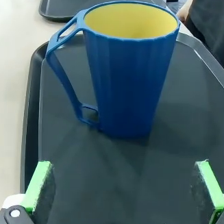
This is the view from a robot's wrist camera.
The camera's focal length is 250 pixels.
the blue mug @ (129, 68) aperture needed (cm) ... 10.2
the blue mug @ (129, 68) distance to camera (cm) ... 18.3
